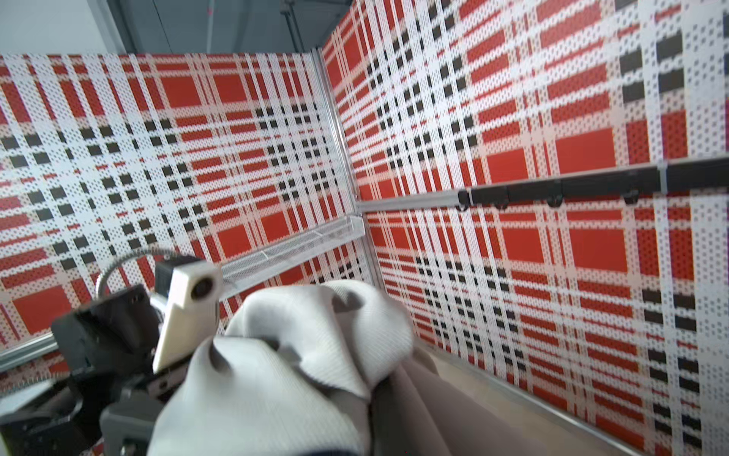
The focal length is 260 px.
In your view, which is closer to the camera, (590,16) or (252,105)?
(590,16)

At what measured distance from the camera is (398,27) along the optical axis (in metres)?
0.562

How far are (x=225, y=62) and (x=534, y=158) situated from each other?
2.588 ft

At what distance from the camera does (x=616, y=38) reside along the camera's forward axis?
317 mm

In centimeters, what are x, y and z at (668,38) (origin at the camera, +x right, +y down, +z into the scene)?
(33.8, -19.6, 28.7)

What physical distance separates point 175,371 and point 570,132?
55.1 cm

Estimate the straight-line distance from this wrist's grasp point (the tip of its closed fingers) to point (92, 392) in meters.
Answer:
0.307

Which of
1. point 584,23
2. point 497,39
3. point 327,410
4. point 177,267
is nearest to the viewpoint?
point 327,410

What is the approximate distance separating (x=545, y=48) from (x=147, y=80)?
32.45 inches

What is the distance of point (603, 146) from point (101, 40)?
102.7 centimetres

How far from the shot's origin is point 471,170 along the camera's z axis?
534 millimetres

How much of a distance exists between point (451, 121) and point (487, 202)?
176 mm

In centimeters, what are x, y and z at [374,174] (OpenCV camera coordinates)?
(1.9, -14.0, 79.9)

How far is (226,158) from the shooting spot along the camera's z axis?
2.294 feet

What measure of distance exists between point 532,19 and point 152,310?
0.596m

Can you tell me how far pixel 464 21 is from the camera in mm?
451

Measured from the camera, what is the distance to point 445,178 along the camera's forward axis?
0.589 m

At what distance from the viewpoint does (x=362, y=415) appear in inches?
2.58

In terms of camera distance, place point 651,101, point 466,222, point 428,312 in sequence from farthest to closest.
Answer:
point 428,312, point 466,222, point 651,101

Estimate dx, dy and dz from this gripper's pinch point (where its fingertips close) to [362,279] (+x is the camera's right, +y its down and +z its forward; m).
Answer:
(-0.022, 0.146, 0.853)

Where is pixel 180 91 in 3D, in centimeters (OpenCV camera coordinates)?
(-47.6, -31.1, 64.1)

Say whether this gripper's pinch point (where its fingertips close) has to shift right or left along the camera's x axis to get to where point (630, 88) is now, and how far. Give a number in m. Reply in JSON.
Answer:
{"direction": "right", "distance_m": 0.331}

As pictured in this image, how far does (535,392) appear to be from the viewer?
0.605 metres

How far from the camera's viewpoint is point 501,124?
456 millimetres

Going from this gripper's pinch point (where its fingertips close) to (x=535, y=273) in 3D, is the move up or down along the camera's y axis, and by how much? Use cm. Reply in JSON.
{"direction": "down", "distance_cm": 4.4}

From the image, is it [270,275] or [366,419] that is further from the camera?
[270,275]

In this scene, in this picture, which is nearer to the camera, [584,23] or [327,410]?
[327,410]
